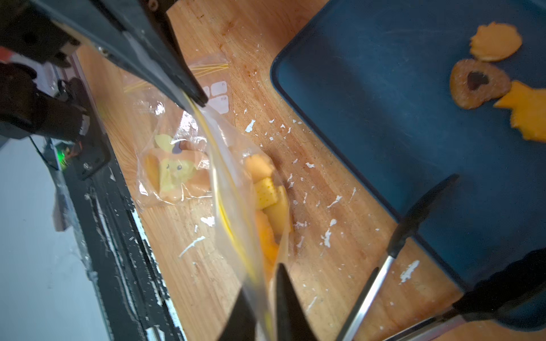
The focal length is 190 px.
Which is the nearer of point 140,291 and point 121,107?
point 140,291

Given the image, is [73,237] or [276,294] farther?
[73,237]

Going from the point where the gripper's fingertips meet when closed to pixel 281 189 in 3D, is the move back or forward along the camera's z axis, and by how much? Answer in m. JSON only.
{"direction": "forward", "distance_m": 0.157}

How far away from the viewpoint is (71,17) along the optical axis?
0.08m

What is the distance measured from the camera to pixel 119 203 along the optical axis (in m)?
0.33

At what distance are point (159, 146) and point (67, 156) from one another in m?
0.22

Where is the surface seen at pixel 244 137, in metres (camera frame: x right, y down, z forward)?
(-0.031, -0.038, 0.271)

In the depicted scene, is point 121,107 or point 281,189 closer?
point 281,189

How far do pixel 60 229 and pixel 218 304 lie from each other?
32.9 cm

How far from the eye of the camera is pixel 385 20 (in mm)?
248

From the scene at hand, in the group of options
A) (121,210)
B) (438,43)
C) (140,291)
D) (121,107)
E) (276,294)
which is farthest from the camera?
(121,107)

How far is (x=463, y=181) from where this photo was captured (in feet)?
0.68

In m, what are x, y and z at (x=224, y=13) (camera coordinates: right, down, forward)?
(-0.070, -0.238, 0.320)

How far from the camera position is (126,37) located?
80 millimetres

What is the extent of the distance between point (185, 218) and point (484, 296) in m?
0.34

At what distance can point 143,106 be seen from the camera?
0.34 metres

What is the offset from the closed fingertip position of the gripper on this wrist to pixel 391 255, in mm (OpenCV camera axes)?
(122, 31, 93)

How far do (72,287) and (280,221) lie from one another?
15.12 inches

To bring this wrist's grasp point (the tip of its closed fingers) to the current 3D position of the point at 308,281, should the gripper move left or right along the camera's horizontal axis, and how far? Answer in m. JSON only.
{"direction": "right", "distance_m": 0.050}

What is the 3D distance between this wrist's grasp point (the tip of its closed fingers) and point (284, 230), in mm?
150

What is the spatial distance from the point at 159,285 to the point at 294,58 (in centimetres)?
37.3

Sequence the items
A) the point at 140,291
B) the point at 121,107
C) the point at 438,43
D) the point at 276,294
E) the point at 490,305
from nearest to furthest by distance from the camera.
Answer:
the point at 276,294
the point at 490,305
the point at 438,43
the point at 140,291
the point at 121,107

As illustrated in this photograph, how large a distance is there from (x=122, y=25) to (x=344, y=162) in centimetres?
22.8

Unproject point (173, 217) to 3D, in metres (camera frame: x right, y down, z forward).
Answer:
(-0.145, 0.074, 0.297)

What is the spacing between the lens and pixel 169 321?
27.8 centimetres

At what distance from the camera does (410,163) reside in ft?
0.73

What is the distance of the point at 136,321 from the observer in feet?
0.95
